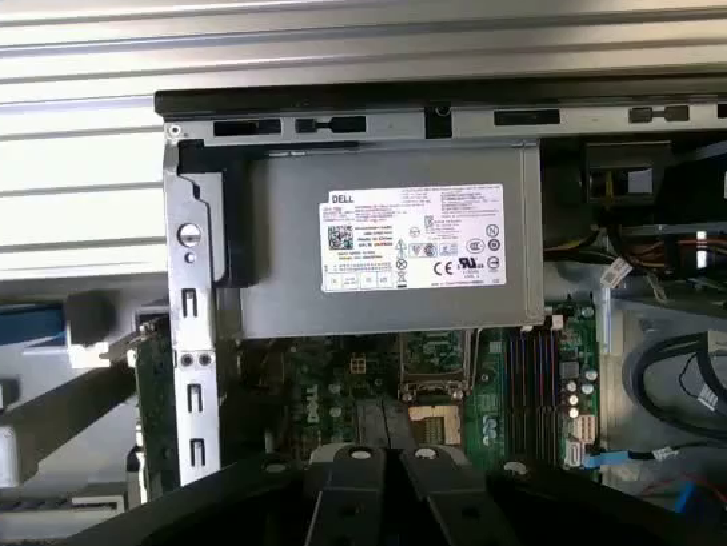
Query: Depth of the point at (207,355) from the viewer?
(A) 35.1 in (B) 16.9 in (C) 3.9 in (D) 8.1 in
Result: (D)
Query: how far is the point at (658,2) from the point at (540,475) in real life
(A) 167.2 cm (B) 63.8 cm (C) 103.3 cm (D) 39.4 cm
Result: (D)
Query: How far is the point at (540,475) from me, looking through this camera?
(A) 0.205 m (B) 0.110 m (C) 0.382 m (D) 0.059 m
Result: (B)
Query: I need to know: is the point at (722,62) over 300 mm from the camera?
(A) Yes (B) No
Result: (A)
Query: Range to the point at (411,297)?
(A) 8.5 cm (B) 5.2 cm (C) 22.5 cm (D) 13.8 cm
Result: (C)
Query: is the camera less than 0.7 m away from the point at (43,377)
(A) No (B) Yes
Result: (B)
